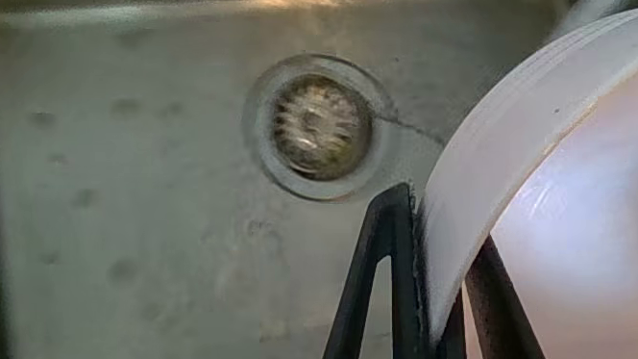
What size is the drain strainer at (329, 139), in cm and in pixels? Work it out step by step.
Physical size ≈ 11.6 cm
Endpoints: (282, 61), (358, 187)
Size in the image = √((358 − 282)² + (187 − 61)²) = 147 px
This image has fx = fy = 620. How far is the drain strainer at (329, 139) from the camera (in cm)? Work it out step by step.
Distance = focal length × physical size / size in the image = 620 × 11.6 / 147 = 48.9 cm
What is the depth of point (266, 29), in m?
0.48
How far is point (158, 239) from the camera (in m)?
0.45
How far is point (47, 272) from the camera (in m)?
0.43
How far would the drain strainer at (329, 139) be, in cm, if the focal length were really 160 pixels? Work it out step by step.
Distance = focal length × physical size / size in the image = 160 × 11.6 / 147 = 12.6 cm
